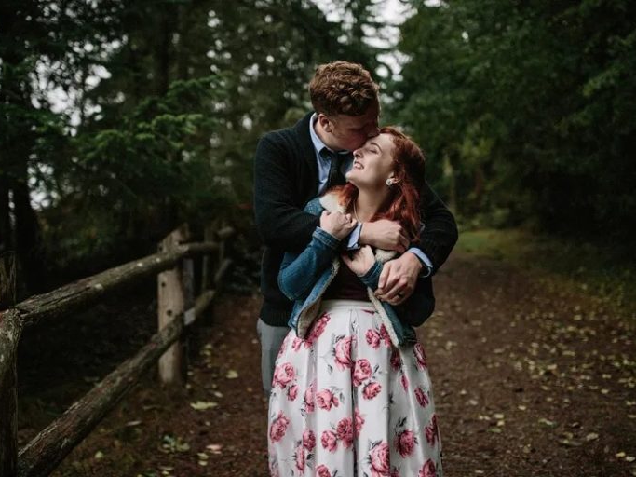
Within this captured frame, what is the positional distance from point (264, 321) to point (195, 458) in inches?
76.4

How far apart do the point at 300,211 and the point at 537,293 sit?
8577 millimetres

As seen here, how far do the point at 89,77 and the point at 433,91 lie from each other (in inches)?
241

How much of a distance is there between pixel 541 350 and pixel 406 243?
5.08m

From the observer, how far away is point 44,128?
176 inches

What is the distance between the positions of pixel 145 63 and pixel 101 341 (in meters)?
3.89

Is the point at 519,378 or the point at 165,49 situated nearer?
the point at 519,378

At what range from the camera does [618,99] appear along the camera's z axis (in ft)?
22.9

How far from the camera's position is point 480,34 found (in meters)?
8.50

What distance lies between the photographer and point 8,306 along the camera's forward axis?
2502mm

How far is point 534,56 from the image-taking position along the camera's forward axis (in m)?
7.91

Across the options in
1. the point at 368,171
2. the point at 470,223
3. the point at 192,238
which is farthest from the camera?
the point at 470,223

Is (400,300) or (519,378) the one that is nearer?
(400,300)

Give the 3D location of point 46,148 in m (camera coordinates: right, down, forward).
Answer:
(-2.07, -0.69, 4.80)

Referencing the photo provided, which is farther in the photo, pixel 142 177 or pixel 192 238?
pixel 192 238

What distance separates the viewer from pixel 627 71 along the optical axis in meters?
6.44

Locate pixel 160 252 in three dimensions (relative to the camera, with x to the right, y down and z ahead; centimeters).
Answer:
(-138, 12, 551)

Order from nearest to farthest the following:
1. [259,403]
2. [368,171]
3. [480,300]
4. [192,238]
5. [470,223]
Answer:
[368,171]
[259,403]
[192,238]
[480,300]
[470,223]

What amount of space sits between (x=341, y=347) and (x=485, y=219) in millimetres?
20465

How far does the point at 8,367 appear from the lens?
7.27ft

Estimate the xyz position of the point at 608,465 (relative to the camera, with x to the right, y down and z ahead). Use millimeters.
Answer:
(1841, 1437, 3921)

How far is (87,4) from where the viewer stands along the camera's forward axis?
208 inches

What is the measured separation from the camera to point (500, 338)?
7.45 metres
